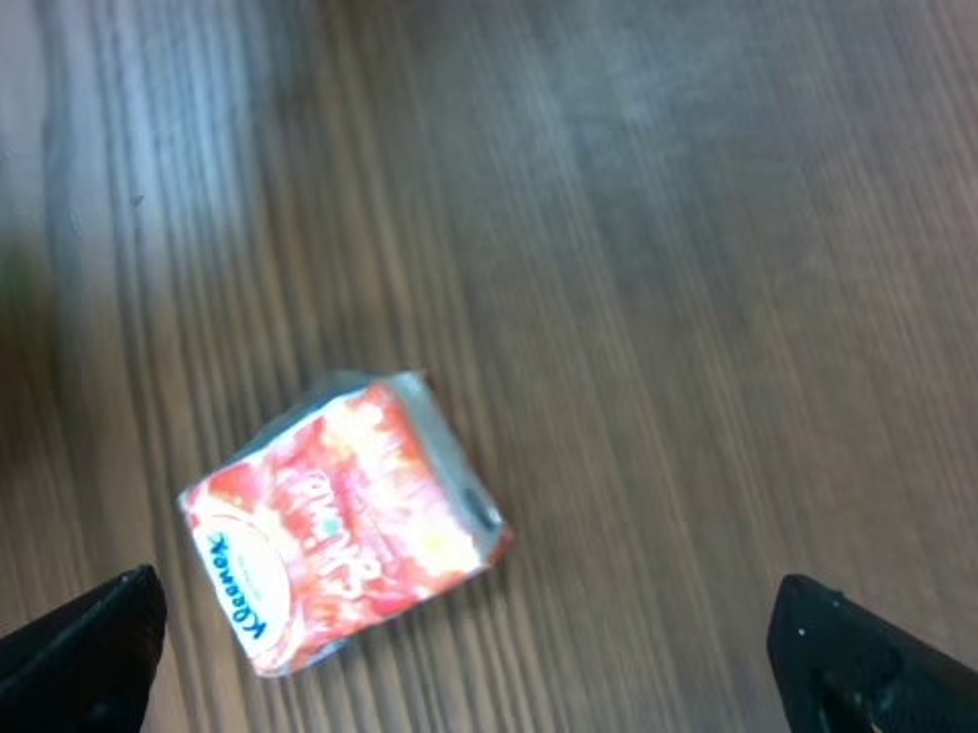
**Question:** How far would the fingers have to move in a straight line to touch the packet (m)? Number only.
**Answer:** 0.075

